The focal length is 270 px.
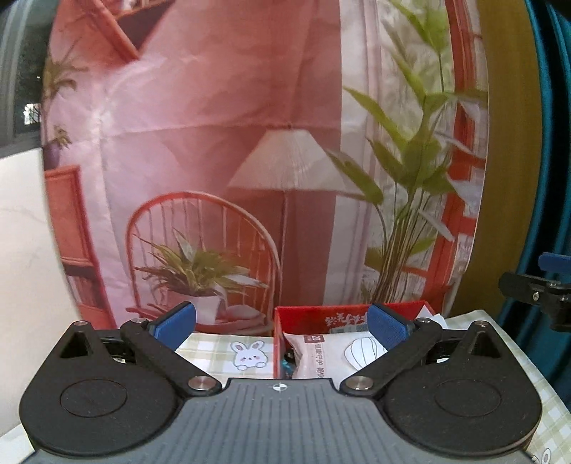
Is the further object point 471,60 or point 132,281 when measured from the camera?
point 132,281

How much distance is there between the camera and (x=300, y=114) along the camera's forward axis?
1.570 ft

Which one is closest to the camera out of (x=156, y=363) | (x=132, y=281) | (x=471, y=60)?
(x=156, y=363)

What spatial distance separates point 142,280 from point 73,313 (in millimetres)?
456

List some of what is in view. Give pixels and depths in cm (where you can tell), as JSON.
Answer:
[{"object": "red cardboard box", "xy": [321, 314], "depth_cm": 47.7}, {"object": "blue curtain", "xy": [550, 143]}]

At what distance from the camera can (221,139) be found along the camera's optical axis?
0.506 metres

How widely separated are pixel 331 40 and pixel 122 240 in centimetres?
68.0

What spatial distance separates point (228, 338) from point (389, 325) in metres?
0.528

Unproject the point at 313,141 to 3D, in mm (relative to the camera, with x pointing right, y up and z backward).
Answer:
(66, 195, -496)

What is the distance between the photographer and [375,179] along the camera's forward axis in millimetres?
534

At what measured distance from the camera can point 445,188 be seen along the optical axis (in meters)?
0.532

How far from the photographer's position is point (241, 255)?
0.590 metres

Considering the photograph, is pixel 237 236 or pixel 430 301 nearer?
pixel 237 236

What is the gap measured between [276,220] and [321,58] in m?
0.356

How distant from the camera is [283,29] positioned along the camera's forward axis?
420 mm

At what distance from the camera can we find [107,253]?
2.064 ft

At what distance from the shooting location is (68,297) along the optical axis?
2.389ft

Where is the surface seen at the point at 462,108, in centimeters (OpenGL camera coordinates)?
(42.0, 30.5, -44.9)
